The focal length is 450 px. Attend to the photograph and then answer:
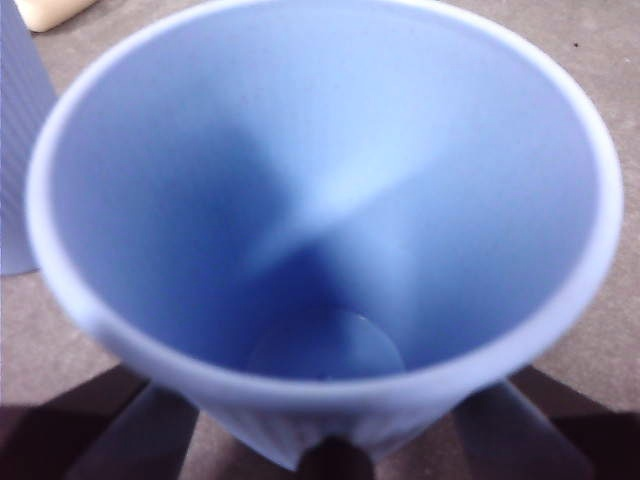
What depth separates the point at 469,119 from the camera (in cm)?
9.4

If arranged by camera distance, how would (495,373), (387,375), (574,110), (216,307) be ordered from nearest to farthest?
(495,373) < (574,110) < (216,307) < (387,375)

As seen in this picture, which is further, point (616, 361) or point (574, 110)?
point (616, 361)

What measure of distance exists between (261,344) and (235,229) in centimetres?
4.9

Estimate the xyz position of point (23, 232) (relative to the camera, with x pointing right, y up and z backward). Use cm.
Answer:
(-10.9, 0.2, -16.3)

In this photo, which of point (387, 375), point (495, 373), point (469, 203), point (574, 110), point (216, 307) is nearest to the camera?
point (495, 373)

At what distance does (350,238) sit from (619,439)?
8.6cm

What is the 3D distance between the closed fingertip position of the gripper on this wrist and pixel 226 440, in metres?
0.048

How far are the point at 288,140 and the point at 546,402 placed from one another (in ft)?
0.263

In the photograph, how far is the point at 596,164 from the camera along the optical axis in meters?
0.063

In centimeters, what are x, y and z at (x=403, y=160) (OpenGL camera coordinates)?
(1.9, 1.9, -11.2)

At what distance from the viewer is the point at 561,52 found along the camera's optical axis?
0.241 meters

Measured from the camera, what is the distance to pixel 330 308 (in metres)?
0.157

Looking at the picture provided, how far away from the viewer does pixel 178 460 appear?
0.315ft

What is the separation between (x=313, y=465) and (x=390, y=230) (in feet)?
0.238

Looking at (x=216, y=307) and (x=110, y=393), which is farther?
(x=216, y=307)

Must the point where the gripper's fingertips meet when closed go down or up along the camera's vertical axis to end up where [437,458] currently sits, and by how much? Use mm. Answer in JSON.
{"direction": "down", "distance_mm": 40}

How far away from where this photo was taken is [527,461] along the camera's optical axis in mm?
78

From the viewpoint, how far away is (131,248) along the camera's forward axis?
3.25 inches

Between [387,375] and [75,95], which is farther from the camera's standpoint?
[387,375]

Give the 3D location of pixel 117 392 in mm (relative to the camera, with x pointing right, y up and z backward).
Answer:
(-39, -29, -84)

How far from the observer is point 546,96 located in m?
0.076

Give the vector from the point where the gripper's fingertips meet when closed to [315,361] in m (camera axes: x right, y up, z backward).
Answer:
(-0.004, -0.014, -0.013)

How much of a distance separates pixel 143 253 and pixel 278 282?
5.9 centimetres

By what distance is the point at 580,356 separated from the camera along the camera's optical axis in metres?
0.151

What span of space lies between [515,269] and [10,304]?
17.6 cm

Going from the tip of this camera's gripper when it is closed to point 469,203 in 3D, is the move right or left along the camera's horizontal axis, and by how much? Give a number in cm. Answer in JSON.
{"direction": "right", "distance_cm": 3.1}
